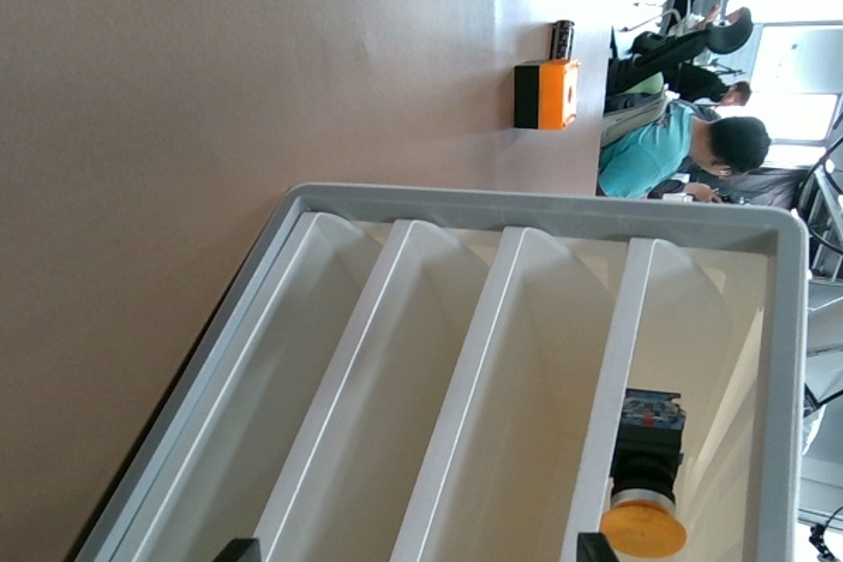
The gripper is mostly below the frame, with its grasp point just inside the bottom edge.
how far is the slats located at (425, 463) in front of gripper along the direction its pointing 71 mm or so.
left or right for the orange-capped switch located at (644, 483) Right, that's it.
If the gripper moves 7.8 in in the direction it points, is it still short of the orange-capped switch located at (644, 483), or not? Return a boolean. false
